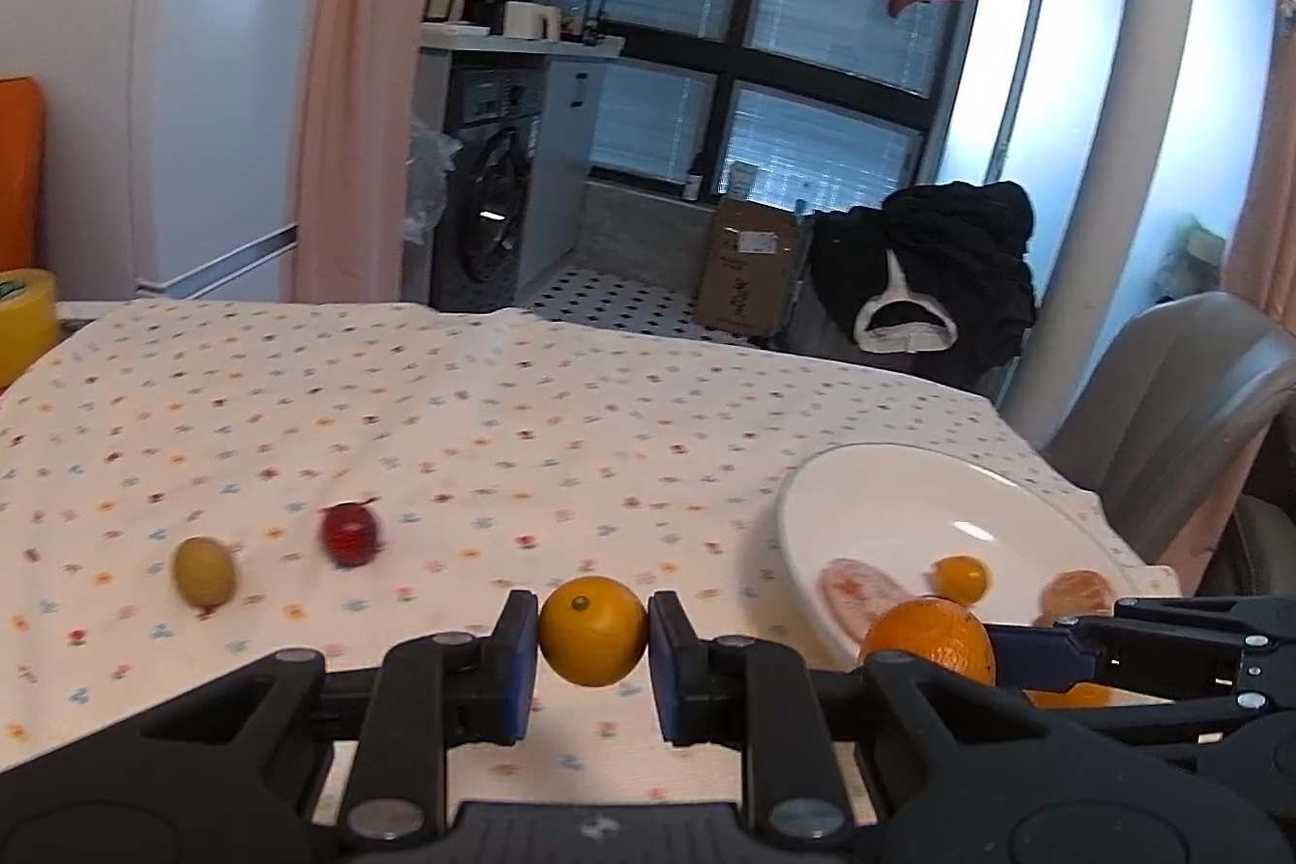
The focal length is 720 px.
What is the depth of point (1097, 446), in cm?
106.0
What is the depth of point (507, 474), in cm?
35.2
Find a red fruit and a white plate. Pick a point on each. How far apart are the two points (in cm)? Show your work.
Red fruit: pixel (349, 532), depth ≈ 27.3 cm
White plate: pixel (896, 509), depth ≈ 34.9 cm
Offset in the image plane ≈ 25.3 cm
Depth offset = 34.9 − 27.3 = 7.6 cm
Total distance = √(offset in the image plane² + depth offset²) = √(25.3² + 7.6²) = 26.4 cm
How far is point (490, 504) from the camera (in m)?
0.329
